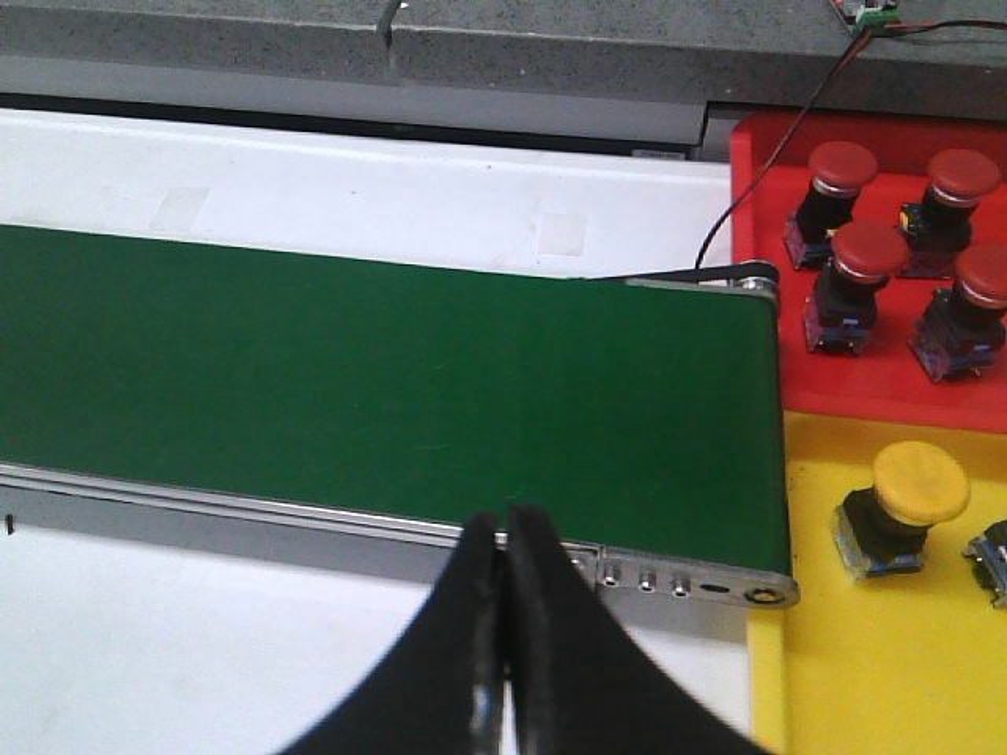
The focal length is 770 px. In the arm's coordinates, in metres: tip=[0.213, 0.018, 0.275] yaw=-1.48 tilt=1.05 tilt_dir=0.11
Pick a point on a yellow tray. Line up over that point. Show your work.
Yellow tray: pixel (889, 664)
Going straight down, the gripper lands: below the picture
Error right in the picture ≈ 0.160 m
Error up in the picture ≈ 0.069 m
Picture right, in the arm's axes = (cos(yaw), sin(yaw)) = (cos(-1.48), sin(-1.48)) = (0.091, -0.996)
Picture up, in the arm's axes = (-sin(yaw), cos(yaw)) = (0.996, 0.091)
Move = error right × picture right + error up × picture up = 0.160 × (0.091, -0.996) + 0.069 × (0.996, 0.091) = (0.083, -0.153) m
Goal = tip + move = (0.213, 0.018) + (0.083, -0.153) = (0.296, -0.135) m
Distance to move = √(0.083² + (-0.153)²) = 0.174 m
Lined up before the move (within 0.02 m)? 0.174 ≥ 0.02, so no
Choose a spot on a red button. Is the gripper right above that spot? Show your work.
Red button: pixel (841, 164)
Going straight down, the gripper lands: below the picture
Error right in the picture ≈ 0.186 m
Error up in the picture ≈ 0.318 m
Picture right, in the arm's axes = (cos(yaw), sin(yaw)) = (cos(-1.48), sin(-1.48)) = (0.091, -0.996)
Picture up, in the arm's axes = (-sin(yaw), cos(yaw)) = (0.996, 0.091)
Move = error right × picture right + error up × picture up = 0.186 × (0.091, -0.996) + 0.318 × (0.996, 0.091) = (0.334, -0.156) m
Goal = tip + move = (0.213, 0.018) + (0.334, -0.156) = (0.547, -0.138) m
Distance to move = √(0.334² + (-0.156)²) = 0.369 m
Lined up (within 0.02 m)? 0.369 ≥ 0.02, so no
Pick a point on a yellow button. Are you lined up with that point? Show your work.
Yellow button: pixel (921, 486)
Going straight down, the gripper lands: below the picture
Error right in the picture ≈ 0.162 m
Error up in the picture ≈ 0.115 m
Picture right, in the arm's axes = (cos(yaw), sin(yaw)) = (cos(-1.48), sin(-1.48)) = (0.091, -0.996)
Picture up, in the arm's axes = (-sin(yaw), cos(yaw)) = (0.996, 0.091)
Move = error right × picture right + error up × picture up = 0.162 × (0.091, -0.996) + 0.115 × (0.996, 0.091) = (0.129, -0.151) m
Goal = tip + move = (0.213, 0.018) + (0.129, -0.151) = (0.342, -0.133) m
Distance to move = √(0.129² + (-0.151)²) = 0.199 m
Lined up (within 0.02 m)? 0.199 ≥ 0.02, so no
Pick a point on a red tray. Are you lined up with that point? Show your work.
Red tray: pixel (883, 384)
Going straight down, the gripper lands: below the picture
Error right in the picture ≈ 0.203 m
Error up in the picture ≈ 0.221 m
Picture right, in the arm's axes = (cos(yaw), sin(yaw)) = (cos(-1.48), sin(-1.48)) = (0.091, -0.996)
Picture up, in the arm's axes = (-sin(yaw), cos(yaw)) = (0.996, 0.091)
Move = error right × picture right + error up × picture up = 0.203 × (0.091, -0.996) + 0.221 × (0.996, 0.091) = (0.239, -0.182) m
Goal = tip + move = (0.213, 0.018) + (0.239, -0.182) = (0.452, -0.164) m
Distance to move = √(0.239² + (-0.182)²) = 0.300 m
Lined up (within 0.02 m)? 0.300 ≥ 0.02, so no
